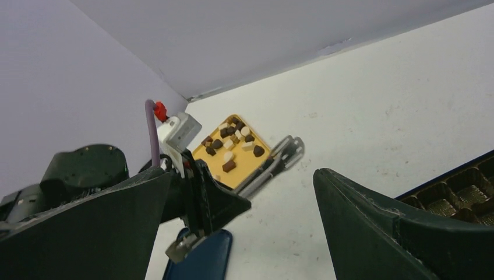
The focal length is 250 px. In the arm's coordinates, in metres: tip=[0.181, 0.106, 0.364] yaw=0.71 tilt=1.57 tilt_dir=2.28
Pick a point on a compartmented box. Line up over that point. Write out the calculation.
Compartmented box: at (455, 195)
Where the gripper would land: (381, 278)
Offset right in the picture ≈ 0.134 m
Offset up in the picture ≈ 0.082 m
Picture right, in the arm's axes = (cos(yaw), sin(yaw)) = (cos(0.71), sin(0.71)) = (0.758, 0.652)
Picture up, in the arm's axes = (-sin(yaw), cos(yaw)) = (-0.652, 0.758)
Move = offset right × picture right + offset up × picture up = 0.134 × (0.758, 0.652) + 0.082 × (-0.652, 0.758) = (0.048, 0.150) m
Target = tip + move = (0.181, 0.106) + (0.048, 0.150) = (0.229, 0.256) m
Distance to move = √(0.048² + 0.150²) = 0.157 m
Lined up to begin with (within 0.02 m)? 0.157 ≥ 0.02, so no
